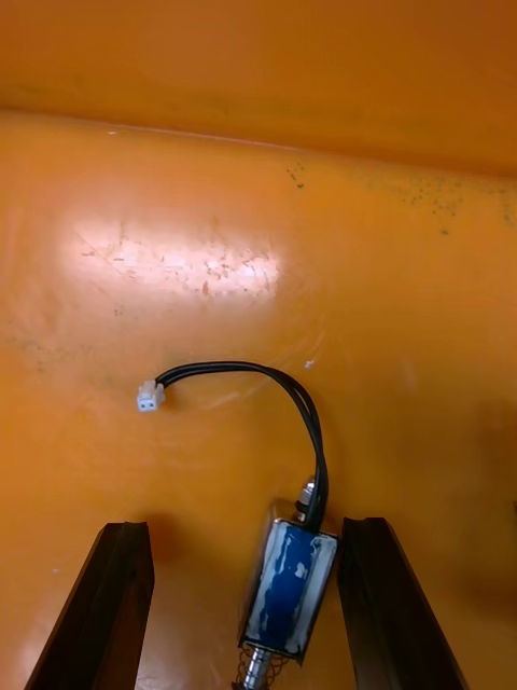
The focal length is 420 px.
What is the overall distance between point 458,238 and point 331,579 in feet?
0.295

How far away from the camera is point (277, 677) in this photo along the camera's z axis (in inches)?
4.08

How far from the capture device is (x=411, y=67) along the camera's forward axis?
8.0 cm

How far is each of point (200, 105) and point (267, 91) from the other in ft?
0.060

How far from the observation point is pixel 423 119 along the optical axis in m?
0.093

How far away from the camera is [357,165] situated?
10.8 centimetres

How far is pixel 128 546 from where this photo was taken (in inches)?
3.58

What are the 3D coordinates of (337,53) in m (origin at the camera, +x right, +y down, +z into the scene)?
(0.017, -0.053, 0.080)

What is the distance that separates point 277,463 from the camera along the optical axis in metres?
0.107

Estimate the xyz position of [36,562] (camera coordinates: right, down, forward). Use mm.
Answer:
(-57, 61, 112)

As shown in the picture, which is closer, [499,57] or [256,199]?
[499,57]

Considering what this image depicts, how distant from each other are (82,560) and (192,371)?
0.190 feet

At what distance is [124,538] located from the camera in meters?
0.093

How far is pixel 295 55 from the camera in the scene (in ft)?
0.269

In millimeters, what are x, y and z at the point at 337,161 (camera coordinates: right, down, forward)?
(23, -45, 109)

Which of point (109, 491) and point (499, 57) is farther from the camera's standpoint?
point (109, 491)

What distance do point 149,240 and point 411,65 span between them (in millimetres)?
71

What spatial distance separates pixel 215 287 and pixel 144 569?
0.069 m

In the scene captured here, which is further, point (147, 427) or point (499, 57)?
point (147, 427)

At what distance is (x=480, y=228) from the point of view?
104 mm

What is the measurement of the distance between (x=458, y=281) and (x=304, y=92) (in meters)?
0.058
